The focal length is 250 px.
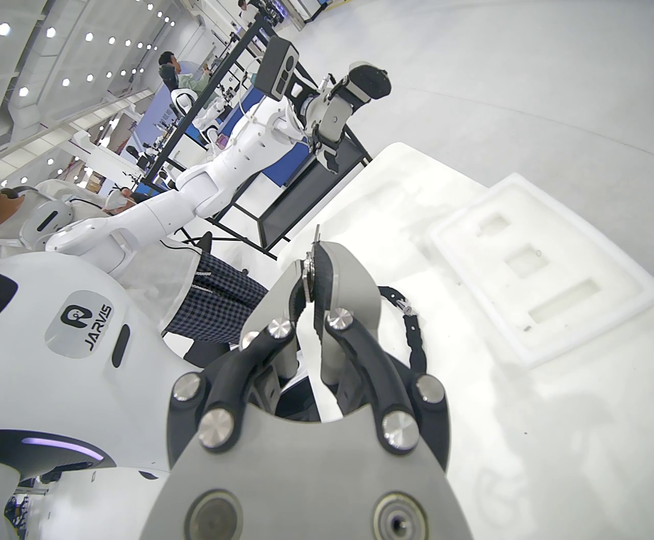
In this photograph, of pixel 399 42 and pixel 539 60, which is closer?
pixel 539 60

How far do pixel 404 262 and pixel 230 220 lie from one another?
3.244 meters

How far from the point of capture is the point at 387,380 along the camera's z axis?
0.223 ft

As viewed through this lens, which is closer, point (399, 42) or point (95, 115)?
point (399, 42)

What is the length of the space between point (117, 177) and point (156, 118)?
4.549ft

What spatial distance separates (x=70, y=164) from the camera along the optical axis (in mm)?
5111

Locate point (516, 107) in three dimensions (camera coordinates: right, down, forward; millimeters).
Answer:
(1174, -901, 1364)

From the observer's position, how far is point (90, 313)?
32.0cm

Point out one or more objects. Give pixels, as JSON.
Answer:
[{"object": "small metal key", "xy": [317, 235]}, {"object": "tray", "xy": [588, 327]}, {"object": "chain", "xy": [415, 335]}]

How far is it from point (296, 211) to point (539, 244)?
1.281 m

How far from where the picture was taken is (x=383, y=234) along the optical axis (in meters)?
0.672

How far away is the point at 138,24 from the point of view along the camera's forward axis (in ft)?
16.770

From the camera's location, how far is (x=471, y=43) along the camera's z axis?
1.912 metres

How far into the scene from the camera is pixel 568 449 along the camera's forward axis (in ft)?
0.939

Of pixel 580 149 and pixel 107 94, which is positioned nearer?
pixel 580 149

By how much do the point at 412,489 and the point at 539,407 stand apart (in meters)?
0.448

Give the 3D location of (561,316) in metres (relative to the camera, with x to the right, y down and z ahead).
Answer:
(0.358, 0.087, 0.336)

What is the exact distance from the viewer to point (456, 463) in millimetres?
362
